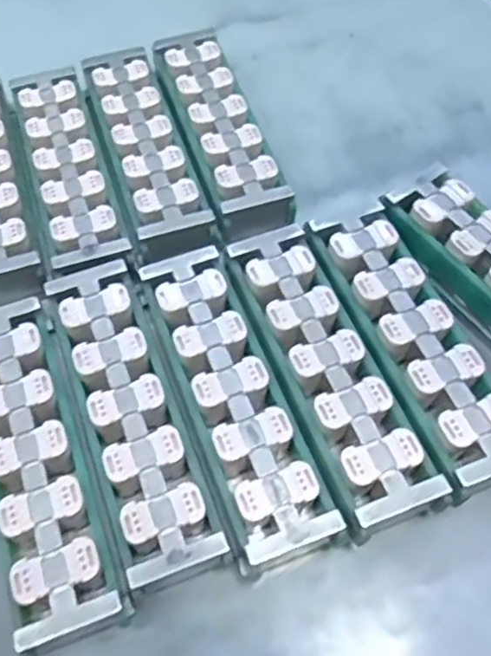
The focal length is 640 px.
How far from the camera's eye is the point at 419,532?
0.39 m

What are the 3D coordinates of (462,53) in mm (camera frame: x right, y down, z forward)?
(200, -253, 589)

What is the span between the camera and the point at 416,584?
377mm

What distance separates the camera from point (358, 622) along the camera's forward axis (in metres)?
0.36

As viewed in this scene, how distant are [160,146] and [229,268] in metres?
0.11

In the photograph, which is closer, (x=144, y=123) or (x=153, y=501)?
(x=153, y=501)

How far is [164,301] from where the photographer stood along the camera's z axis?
39.9 centimetres

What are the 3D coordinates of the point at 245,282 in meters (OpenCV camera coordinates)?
(0.000, -0.030, 0.419)

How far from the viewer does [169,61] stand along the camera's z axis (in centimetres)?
50.2

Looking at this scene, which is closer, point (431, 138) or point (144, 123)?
point (144, 123)

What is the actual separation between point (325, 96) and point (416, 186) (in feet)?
0.48

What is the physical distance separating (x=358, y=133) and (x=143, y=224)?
210 mm

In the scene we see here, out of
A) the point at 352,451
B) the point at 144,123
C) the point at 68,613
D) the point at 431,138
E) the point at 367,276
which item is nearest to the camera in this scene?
the point at 68,613

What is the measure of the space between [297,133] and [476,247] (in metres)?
0.18

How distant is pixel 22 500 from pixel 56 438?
0.118ft

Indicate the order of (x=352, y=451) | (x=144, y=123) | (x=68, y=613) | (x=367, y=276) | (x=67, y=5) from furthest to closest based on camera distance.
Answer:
(x=67, y=5) > (x=144, y=123) > (x=367, y=276) > (x=352, y=451) > (x=68, y=613)

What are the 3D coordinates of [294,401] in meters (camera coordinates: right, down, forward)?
(0.028, 0.042, 0.383)

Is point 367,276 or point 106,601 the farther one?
point 367,276

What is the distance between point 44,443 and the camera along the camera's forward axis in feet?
1.16

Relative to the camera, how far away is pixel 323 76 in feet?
1.85

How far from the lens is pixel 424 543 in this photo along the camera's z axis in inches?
15.24

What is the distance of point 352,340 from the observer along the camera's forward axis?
0.39m

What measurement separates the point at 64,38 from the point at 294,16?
8.99 inches
